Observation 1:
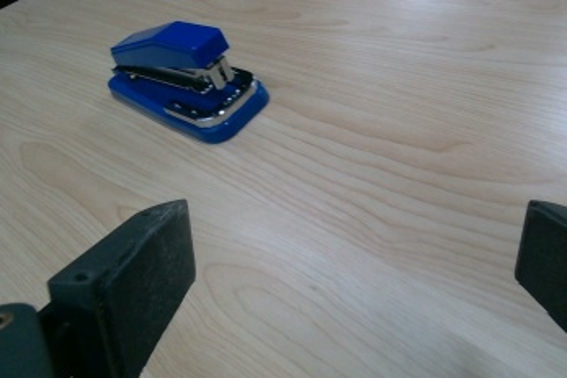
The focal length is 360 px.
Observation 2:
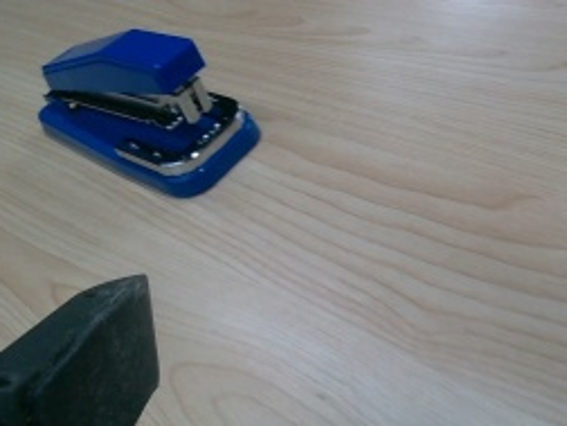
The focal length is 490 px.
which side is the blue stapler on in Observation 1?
left
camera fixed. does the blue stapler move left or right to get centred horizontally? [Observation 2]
right
